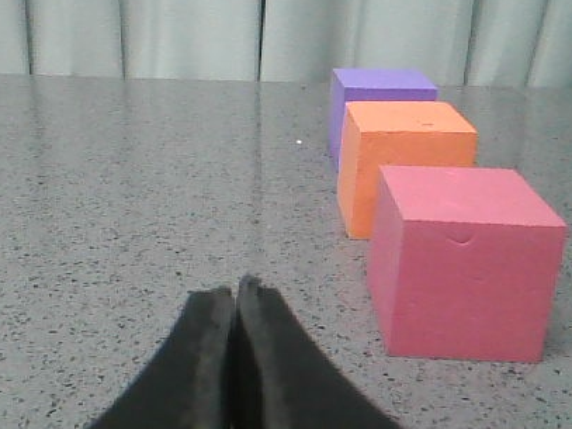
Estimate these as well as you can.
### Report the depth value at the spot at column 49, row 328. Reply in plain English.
0.287 meters from the camera.

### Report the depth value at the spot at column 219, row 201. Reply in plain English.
0.419 meters from the camera.

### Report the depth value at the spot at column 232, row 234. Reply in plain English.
0.379 meters from the camera.

